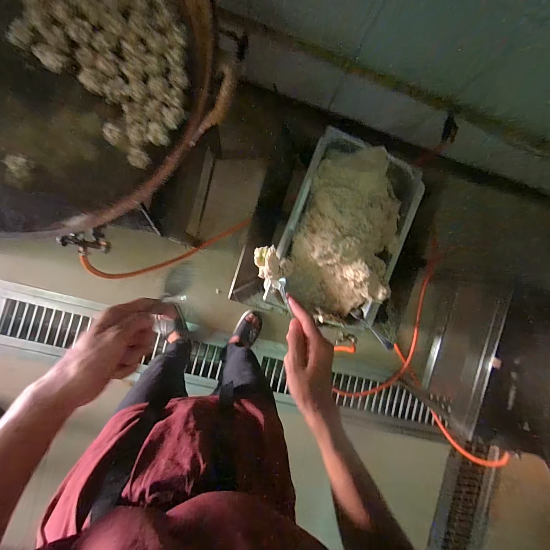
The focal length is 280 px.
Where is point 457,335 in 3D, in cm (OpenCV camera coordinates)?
(85.7, 28.3, 131.2)

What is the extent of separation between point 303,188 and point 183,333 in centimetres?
95.0

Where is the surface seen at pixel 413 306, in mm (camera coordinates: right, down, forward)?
(793, 182, 1597)

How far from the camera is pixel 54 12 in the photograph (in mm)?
538

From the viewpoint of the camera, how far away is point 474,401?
3.654 feet

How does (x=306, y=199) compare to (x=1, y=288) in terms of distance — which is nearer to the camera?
(x=306, y=199)

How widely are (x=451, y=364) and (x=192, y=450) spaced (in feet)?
4.48

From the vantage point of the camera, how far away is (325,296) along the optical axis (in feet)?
2.99

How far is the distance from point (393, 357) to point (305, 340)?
1.43 meters

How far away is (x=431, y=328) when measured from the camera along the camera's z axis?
1484 millimetres

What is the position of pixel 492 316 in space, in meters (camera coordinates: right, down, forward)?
(0.805, 0.153, 1.032)

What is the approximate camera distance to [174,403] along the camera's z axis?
1.830 ft

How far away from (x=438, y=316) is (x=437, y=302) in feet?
0.23

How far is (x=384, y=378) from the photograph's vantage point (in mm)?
1664

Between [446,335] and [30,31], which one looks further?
[446,335]

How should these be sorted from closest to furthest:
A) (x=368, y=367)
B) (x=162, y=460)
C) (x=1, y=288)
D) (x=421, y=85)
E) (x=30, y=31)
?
(x=162, y=460) → (x=30, y=31) → (x=421, y=85) → (x=1, y=288) → (x=368, y=367)

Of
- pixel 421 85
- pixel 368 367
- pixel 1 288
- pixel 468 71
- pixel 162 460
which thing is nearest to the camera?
pixel 162 460

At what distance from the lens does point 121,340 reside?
0.32m

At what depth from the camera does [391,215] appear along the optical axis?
773mm

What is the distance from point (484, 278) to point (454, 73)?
735 mm

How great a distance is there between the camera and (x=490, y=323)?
1064mm

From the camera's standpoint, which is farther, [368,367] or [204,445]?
[368,367]

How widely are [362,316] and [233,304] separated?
740mm
